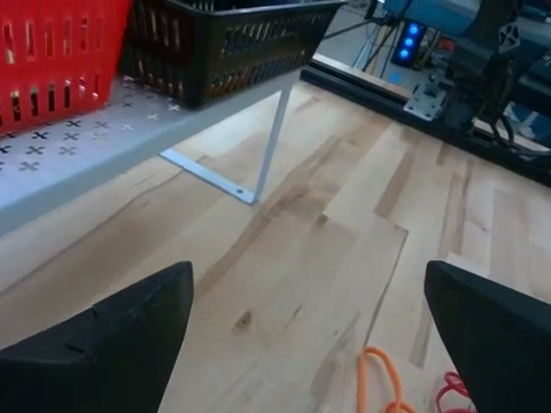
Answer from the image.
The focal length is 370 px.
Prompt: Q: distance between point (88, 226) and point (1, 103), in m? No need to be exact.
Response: 0.18 m.

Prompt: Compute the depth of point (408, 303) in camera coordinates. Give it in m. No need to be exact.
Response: 0.32 m.

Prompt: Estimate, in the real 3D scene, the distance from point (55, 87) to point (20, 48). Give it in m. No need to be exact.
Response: 0.02 m.

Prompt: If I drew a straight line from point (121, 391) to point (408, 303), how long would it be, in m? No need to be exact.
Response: 0.29 m.

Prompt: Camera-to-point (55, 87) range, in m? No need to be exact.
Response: 0.15 m.

